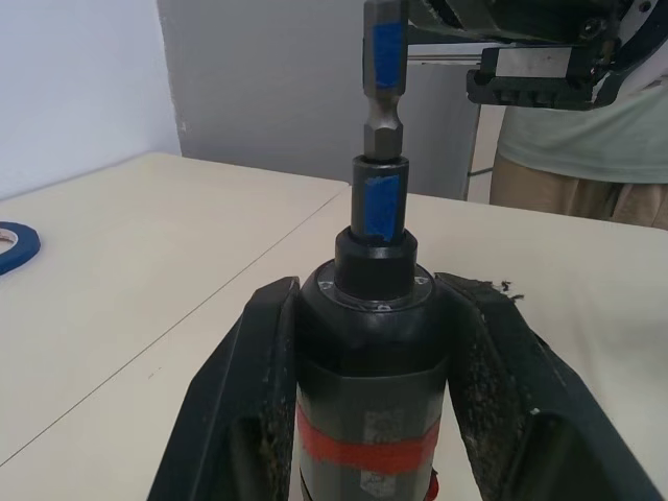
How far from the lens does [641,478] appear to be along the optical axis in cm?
5.4

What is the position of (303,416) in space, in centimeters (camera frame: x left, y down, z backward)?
(0.7, 3.6, -9.0)

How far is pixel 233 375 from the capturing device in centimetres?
6.4

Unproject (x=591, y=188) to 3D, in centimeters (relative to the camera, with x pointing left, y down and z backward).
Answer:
(-54.0, -13.4, -85.6)

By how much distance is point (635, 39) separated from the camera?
111 mm

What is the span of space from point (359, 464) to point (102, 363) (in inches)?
9.45

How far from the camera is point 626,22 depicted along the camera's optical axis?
0.111 m

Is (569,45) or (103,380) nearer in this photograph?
(569,45)

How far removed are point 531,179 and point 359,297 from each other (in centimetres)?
90.0

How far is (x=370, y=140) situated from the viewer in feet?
0.245

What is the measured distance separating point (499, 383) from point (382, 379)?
21mm

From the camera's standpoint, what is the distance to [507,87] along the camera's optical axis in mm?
122

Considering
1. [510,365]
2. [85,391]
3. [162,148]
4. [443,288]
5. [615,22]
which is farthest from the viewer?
[162,148]

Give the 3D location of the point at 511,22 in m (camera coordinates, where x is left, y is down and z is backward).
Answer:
(-0.040, -0.051, -0.091)

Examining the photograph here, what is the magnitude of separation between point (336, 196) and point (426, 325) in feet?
1.531

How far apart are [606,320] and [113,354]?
355 millimetres

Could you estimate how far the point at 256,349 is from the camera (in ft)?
0.219

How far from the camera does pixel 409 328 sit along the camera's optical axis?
76 millimetres

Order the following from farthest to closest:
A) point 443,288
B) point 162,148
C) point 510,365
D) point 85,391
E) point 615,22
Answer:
point 162,148, point 85,391, point 615,22, point 443,288, point 510,365

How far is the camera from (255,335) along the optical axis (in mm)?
70

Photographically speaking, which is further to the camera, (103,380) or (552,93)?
(103,380)

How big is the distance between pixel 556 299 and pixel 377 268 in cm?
31.0

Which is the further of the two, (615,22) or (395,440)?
(615,22)
